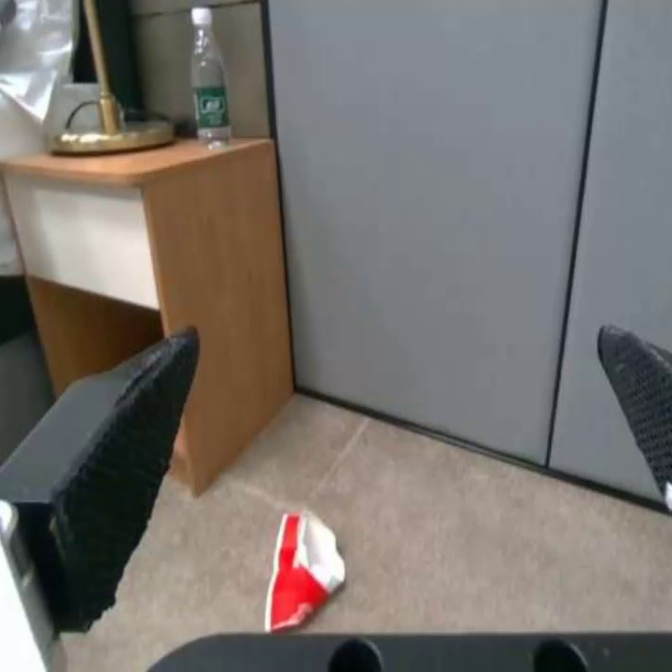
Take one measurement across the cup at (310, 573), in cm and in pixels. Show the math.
Actual span ~ 10.9 cm
Edge pixels: (273, 568), (344, 579)
Span in pixels = sqrt((344 - 273)**2 + (579 - 568)**2) = 72 px
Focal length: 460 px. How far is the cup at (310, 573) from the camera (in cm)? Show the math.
Distance = focal length * actual span / span in pixels = 460 * 10.9 / 72 = 69.6 cm
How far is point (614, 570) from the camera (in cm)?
63.3
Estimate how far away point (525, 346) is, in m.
0.743
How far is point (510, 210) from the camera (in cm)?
68.7
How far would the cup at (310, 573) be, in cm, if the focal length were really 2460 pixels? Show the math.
Distance = focal length * actual span / span in pixels = 2460 * 10.9 / 72 = 372.4 cm
